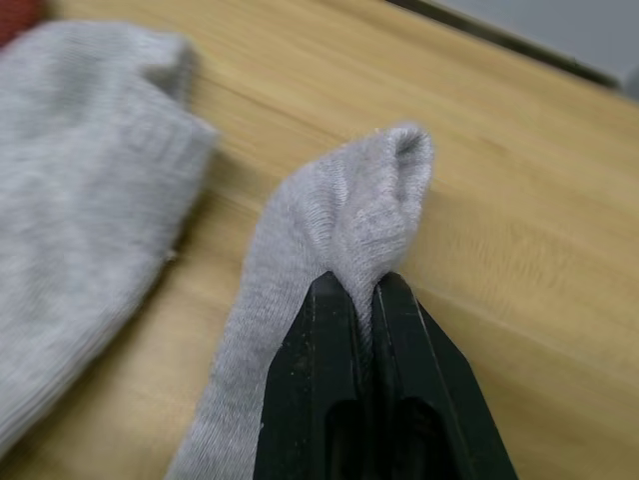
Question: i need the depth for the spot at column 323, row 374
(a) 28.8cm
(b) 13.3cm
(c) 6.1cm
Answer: (c) 6.1cm

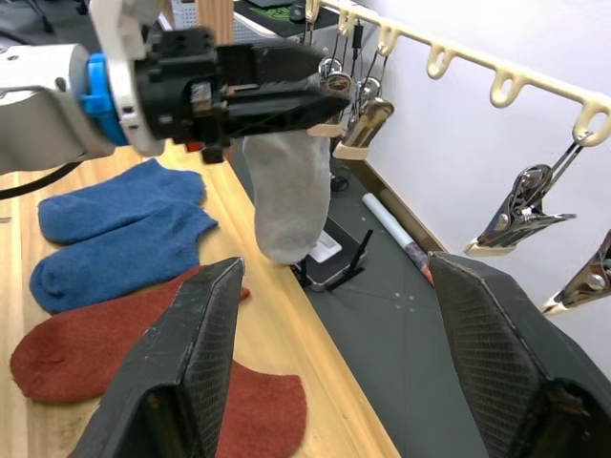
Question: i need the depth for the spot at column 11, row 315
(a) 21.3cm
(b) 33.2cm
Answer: (b) 33.2cm

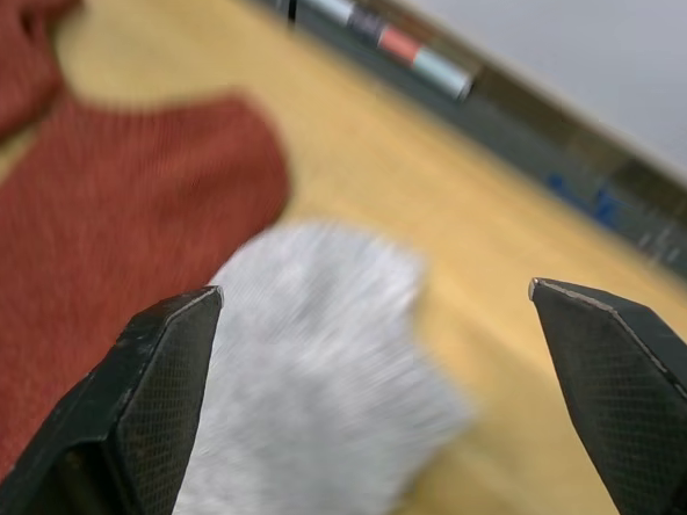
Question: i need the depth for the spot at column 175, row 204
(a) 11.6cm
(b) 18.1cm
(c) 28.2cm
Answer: (b) 18.1cm

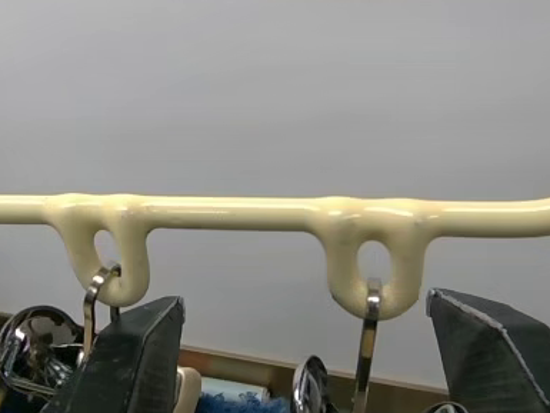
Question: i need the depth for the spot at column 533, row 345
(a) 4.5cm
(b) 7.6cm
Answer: (b) 7.6cm

